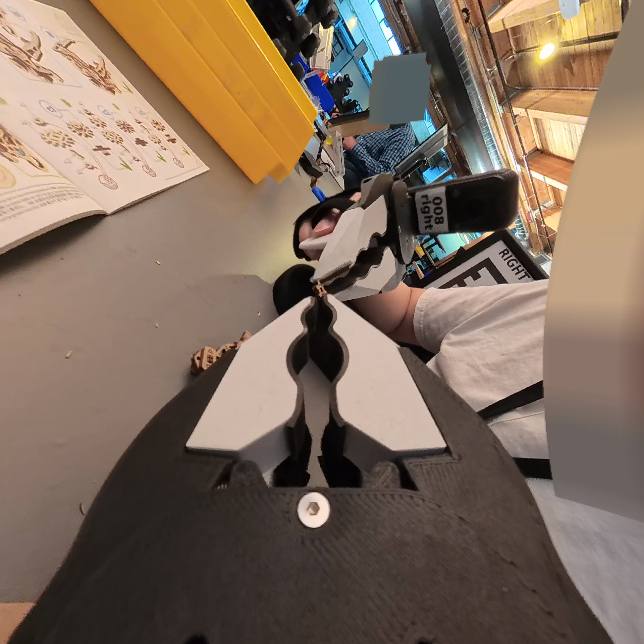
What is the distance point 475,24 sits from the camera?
398.0cm

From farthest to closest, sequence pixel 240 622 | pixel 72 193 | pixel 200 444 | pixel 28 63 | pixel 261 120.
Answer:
pixel 261 120
pixel 28 63
pixel 72 193
pixel 200 444
pixel 240 622

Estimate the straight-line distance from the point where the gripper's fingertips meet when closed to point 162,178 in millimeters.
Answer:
171

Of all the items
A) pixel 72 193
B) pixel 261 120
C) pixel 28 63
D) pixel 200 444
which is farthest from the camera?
pixel 261 120

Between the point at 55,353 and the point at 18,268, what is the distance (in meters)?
0.041

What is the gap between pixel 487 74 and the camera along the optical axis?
420.5 centimetres

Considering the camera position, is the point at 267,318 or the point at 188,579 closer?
the point at 188,579

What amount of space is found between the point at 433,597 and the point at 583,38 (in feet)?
17.217

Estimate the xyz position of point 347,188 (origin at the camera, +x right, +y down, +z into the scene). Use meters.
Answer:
(0.165, -0.869, 1.757)

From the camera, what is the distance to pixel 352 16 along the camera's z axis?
15.164 feet

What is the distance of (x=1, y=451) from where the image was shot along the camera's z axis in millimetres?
87

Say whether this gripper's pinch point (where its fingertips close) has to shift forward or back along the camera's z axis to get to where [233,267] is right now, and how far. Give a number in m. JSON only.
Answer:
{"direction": "forward", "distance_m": 0.082}

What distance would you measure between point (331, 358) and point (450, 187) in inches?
7.21

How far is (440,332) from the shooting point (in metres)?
0.414

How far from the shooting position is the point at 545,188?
4764 mm

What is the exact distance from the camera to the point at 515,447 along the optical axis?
254 millimetres

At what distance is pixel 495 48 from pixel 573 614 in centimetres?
610.7

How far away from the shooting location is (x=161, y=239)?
0.606 feet

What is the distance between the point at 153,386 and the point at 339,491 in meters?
0.120

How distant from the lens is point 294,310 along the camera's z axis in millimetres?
117

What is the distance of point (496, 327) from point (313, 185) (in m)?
0.652

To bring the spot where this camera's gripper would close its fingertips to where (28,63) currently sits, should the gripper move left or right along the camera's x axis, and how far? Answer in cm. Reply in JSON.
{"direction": "left", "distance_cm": 17.8}

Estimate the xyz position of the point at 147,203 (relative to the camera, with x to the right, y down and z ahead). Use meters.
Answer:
(-0.123, -0.084, 0.191)

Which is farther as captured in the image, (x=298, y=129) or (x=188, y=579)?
(x=298, y=129)

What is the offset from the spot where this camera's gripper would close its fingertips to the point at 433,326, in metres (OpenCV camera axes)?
(0.174, 0.021, 0.269)

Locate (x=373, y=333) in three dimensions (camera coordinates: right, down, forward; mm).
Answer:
(20, 5, 103)

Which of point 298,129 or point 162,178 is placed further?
point 298,129
